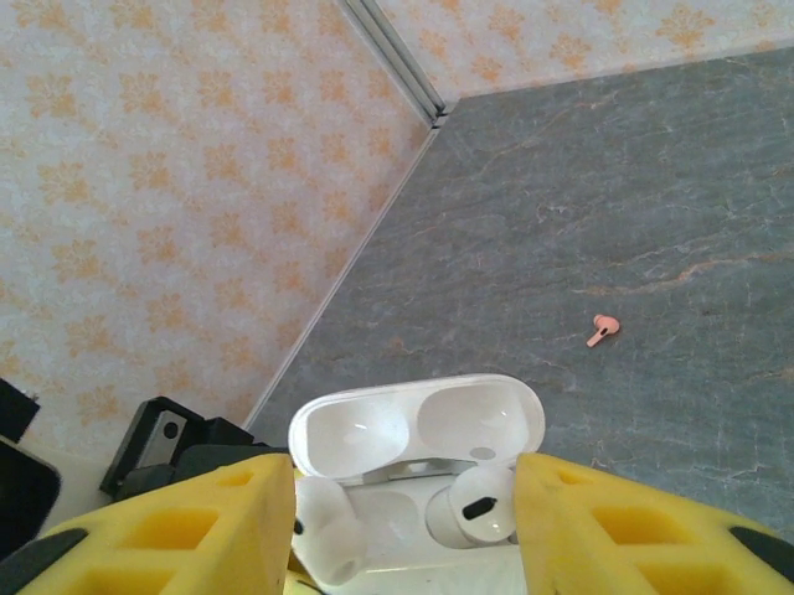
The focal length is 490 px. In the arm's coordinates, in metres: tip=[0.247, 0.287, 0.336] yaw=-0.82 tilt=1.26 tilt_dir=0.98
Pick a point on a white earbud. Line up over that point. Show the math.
White earbud: pixel (469, 515)
Where the gripper would land: (452, 501)
Error right in the image ≈ 0.003 m
Error up in the image ≈ -0.003 m
Image right, in the arm's axes = (cos(yaw), sin(yaw)) = (cos(-0.82), sin(-0.82)) = (0.682, -0.731)
Image up, in the arm's axes = (-sin(yaw), cos(yaw)) = (0.731, 0.682)
Move = error right × image right + error up × image up = 0.003 × (0.682, -0.731) + (-0.003) × (0.731, 0.682) = (0.000, -0.004) m
Goal = tip + move = (0.247, 0.287) + (0.000, -0.004) = (0.247, 0.283) m
Length of the move = √(0.000² + (-0.004)²) = 0.004 m
Lined up before moving (within 0.02 m)? 0.004 < 0.02, so yes
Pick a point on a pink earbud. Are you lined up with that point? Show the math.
Pink earbud: pixel (608, 325)
Where the gripper would land: (452, 501)
Error right in the image ≈ 0.006 m
Error up in the image ≈ 0.227 m
Image right, in the arm's axes = (cos(yaw), sin(yaw)) = (cos(-0.82), sin(-0.82)) = (0.682, -0.731)
Image up, in the arm's axes = (-sin(yaw), cos(yaw)) = (0.731, 0.682)
Move = error right × image right + error up × image up = 0.006 × (0.682, -0.731) + 0.227 × (0.731, 0.682) = (0.170, 0.150) m
Goal = tip + move = (0.247, 0.287) + (0.170, 0.150) = (0.417, 0.437) m
Length of the move = √(0.170² + 0.150²) = 0.227 m
Lined up (within 0.02 m)? 0.227 ≥ 0.02, so no
